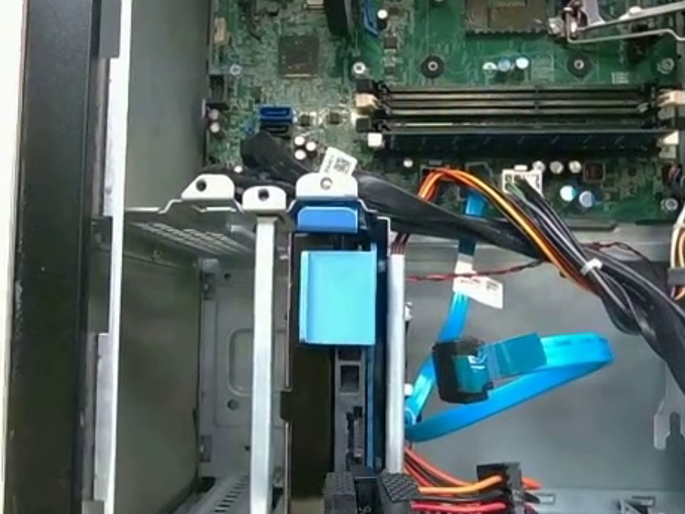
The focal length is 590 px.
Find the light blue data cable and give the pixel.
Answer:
[511, 364]

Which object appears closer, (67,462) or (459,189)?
(67,462)

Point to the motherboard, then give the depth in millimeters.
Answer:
(481, 43), 314 millimeters

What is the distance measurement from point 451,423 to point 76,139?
154 mm

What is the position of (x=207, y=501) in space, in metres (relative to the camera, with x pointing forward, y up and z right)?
(0.258, -0.109, -0.060)

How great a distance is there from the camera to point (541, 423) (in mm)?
313

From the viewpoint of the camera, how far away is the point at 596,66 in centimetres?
31.0

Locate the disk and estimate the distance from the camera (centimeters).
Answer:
(340, 300), 16.5 centimeters

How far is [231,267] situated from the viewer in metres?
0.32

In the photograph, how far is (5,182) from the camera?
34.2 centimetres

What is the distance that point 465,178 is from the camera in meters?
0.27

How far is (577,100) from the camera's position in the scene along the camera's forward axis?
0.30 meters

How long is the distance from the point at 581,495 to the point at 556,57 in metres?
0.23

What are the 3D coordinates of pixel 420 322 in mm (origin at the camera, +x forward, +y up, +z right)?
(317, -35, 42)

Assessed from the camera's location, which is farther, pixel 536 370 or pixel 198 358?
pixel 198 358

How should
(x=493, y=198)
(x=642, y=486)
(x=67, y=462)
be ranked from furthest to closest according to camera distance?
(x=642, y=486) > (x=493, y=198) > (x=67, y=462)

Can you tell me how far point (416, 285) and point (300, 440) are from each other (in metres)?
0.16

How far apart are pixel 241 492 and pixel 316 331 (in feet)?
0.49

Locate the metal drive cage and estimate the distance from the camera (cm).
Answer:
(228, 358), 32.0 cm

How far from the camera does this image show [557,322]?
0.32 metres

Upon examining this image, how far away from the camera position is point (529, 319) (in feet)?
1.04
